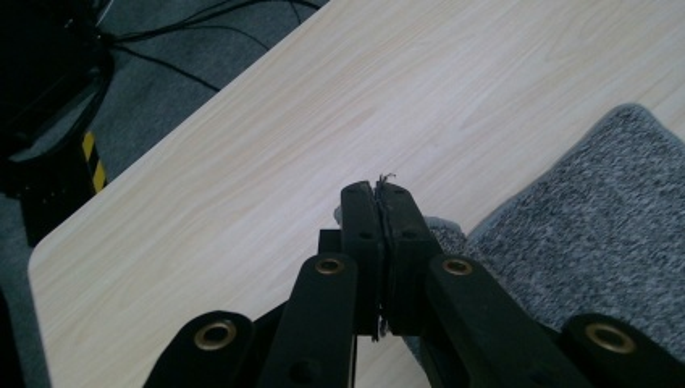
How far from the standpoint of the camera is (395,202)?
9.8 centimetres

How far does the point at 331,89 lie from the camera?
28.6cm

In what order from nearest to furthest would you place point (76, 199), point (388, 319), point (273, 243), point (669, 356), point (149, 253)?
point (669, 356), point (388, 319), point (273, 243), point (149, 253), point (76, 199)

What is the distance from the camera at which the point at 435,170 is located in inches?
9.53

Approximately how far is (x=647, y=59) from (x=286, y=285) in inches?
11.02

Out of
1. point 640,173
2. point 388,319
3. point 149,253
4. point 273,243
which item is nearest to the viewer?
point 388,319

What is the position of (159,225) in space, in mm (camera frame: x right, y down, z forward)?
(-157, 27, 299)

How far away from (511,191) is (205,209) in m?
0.23

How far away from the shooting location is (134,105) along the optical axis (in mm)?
1294

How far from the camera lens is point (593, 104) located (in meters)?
0.22

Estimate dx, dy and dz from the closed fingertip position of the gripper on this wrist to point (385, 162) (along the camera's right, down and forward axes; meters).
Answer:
(0.021, -0.031, 0.141)

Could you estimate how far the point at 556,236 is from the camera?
20.9cm

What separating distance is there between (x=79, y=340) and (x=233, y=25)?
123.1 cm

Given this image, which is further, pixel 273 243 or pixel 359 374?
pixel 273 243

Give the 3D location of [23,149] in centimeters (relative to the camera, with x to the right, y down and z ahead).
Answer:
(-122.5, -17.2, 133.5)

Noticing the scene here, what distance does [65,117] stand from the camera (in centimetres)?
136.8

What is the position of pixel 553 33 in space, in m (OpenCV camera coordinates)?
(0.148, -0.113, 0.245)

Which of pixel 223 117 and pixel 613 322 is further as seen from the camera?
pixel 223 117

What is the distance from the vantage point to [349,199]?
0.335 ft

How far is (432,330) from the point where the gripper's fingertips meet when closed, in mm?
45

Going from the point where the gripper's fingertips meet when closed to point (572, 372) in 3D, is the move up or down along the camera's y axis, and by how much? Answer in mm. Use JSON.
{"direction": "down", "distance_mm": 17}

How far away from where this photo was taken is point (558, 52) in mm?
240

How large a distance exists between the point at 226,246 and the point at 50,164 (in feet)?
4.73

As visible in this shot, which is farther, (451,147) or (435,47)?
(435,47)

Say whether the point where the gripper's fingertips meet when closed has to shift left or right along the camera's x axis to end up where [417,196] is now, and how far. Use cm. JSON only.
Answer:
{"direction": "right", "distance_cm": 4.2}

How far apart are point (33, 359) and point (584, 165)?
155.6cm

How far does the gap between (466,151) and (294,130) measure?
133 mm
